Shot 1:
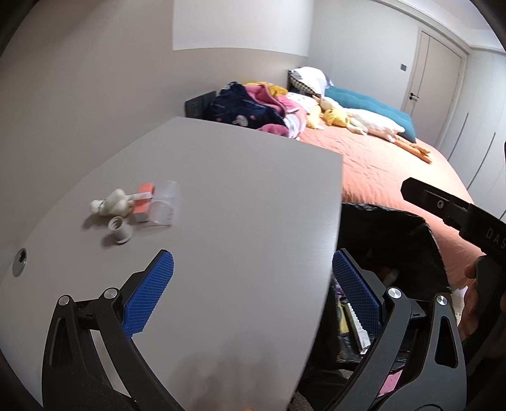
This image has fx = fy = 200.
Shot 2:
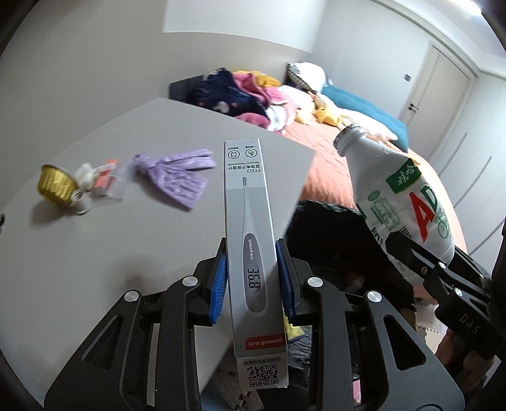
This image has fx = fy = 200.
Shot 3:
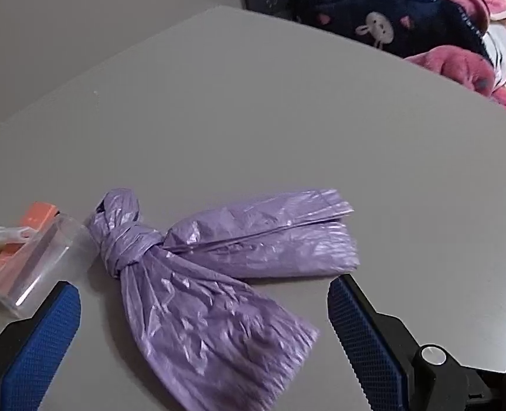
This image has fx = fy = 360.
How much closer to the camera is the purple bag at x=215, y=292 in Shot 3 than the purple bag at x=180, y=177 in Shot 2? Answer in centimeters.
11.9 cm.

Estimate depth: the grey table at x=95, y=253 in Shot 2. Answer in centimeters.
17.7 cm.

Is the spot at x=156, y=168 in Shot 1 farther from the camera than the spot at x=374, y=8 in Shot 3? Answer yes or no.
No.

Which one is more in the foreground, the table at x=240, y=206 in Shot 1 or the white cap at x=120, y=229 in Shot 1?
The white cap.

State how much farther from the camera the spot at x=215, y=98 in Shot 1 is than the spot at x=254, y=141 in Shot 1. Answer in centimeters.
22.2 cm.

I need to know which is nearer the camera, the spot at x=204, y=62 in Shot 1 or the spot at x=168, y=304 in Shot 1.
The spot at x=168, y=304 in Shot 1.

